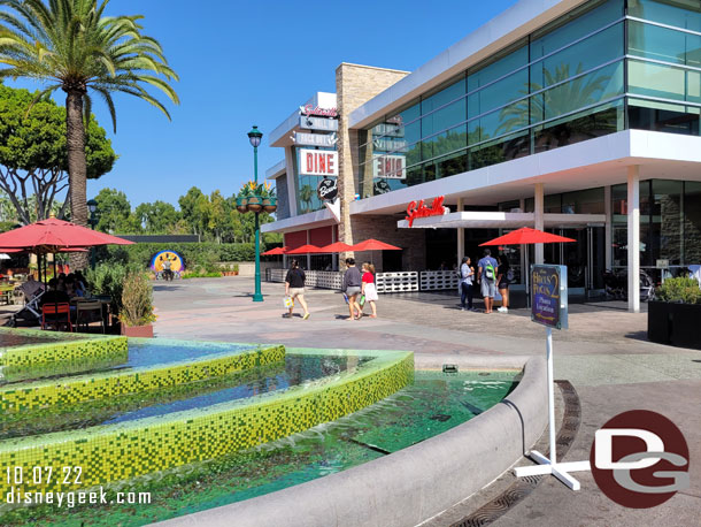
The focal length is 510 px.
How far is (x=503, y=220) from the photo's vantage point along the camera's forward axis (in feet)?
58.5

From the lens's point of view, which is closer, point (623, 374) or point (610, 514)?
point (610, 514)

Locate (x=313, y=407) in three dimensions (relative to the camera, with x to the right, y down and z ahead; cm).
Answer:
(-37, 143, 507)

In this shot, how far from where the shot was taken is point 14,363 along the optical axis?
6.85 meters

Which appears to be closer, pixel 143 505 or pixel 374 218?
pixel 143 505

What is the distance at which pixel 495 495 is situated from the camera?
3.78 meters

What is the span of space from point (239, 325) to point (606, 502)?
10687 mm

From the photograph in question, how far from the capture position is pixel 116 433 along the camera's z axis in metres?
3.89

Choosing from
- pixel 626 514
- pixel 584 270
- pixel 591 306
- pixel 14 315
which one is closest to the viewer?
pixel 626 514

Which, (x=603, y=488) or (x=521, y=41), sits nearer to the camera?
(x=603, y=488)

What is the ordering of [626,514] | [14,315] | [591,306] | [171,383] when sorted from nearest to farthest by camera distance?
[626,514], [171,383], [14,315], [591,306]

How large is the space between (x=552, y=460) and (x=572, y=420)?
139 centimetres

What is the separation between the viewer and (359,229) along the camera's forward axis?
1129 inches

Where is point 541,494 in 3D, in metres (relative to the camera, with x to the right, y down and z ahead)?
(1.41, 1.69, 3.77)

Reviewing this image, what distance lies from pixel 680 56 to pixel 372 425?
48.6 ft

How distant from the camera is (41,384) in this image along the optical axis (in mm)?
5410

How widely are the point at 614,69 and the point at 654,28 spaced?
1587mm

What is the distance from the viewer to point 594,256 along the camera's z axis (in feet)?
64.8

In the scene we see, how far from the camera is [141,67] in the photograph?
61.4 feet

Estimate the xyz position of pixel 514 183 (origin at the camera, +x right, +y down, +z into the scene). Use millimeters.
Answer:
(5604, -2733, 17547)

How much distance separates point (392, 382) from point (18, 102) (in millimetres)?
35911

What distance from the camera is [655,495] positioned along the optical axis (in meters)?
3.71

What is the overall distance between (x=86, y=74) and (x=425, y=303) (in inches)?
556
